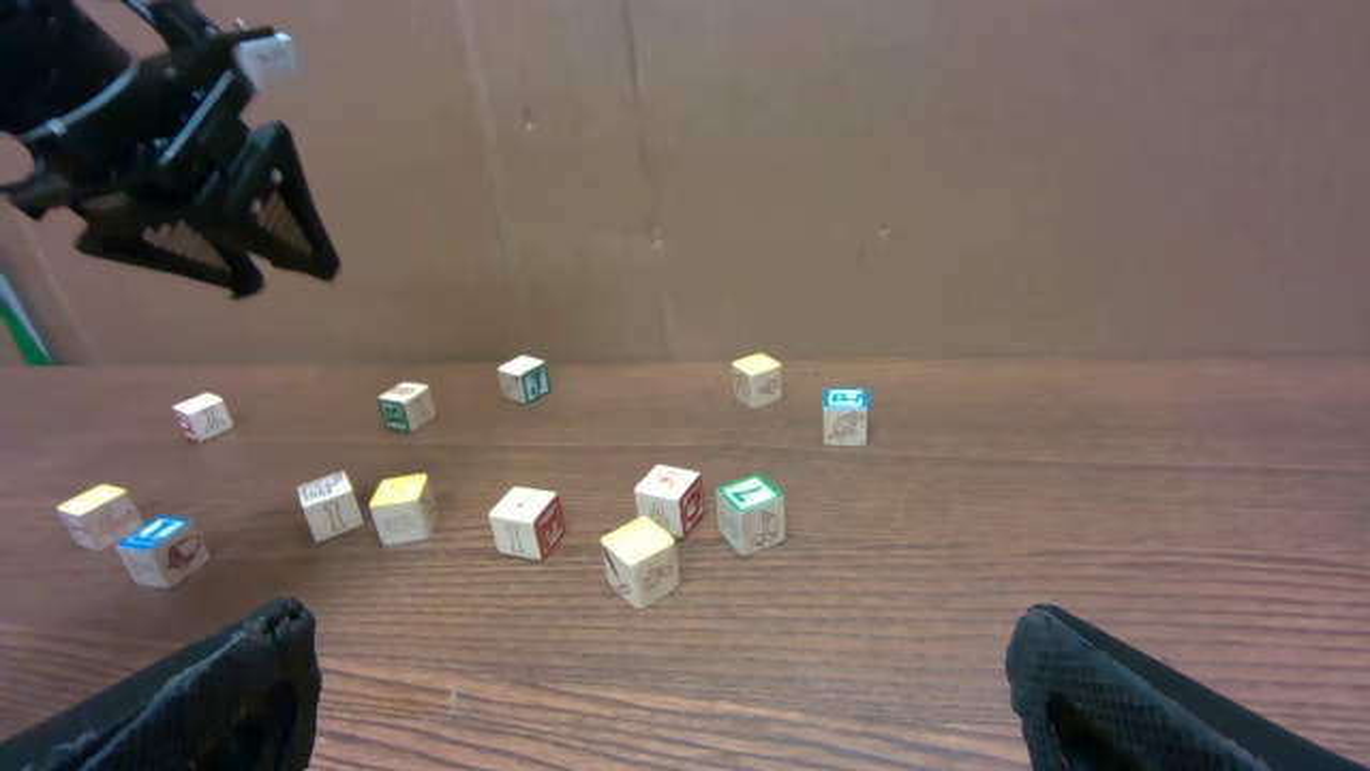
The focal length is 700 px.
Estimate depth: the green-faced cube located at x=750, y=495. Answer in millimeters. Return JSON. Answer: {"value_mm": 390}
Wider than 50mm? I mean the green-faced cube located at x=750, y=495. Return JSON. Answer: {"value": false}
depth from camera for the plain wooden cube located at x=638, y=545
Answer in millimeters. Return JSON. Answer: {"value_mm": 363}
